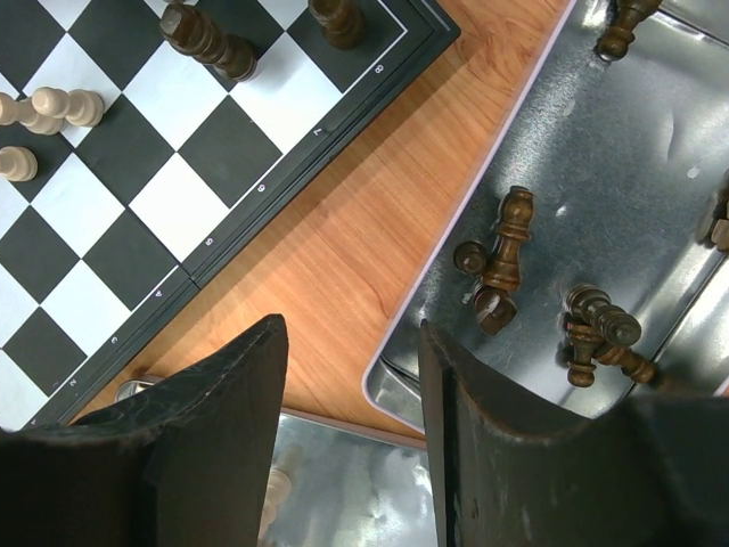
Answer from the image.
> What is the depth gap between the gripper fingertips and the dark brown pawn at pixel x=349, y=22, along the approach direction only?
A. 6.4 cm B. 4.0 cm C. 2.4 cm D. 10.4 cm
D
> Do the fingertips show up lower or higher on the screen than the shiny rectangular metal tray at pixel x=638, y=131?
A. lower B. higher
A
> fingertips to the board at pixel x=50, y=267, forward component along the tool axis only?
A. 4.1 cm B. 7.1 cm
B
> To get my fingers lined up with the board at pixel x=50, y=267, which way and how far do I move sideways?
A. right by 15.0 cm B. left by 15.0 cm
B
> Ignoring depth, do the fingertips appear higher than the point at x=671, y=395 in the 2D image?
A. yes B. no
A
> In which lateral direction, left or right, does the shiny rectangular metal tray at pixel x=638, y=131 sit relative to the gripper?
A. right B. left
A
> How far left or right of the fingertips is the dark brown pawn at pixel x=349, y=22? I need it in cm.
left by 0.2 cm
